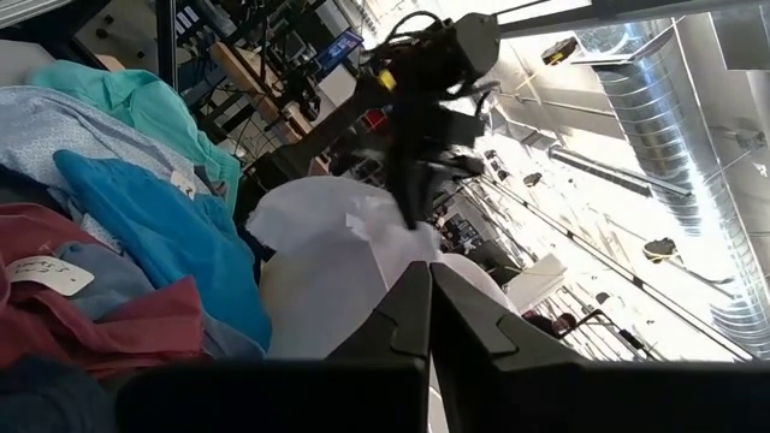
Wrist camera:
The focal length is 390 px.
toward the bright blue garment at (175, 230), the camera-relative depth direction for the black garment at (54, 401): farther
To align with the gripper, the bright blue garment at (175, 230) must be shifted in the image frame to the right.
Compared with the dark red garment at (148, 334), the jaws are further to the right in the image.
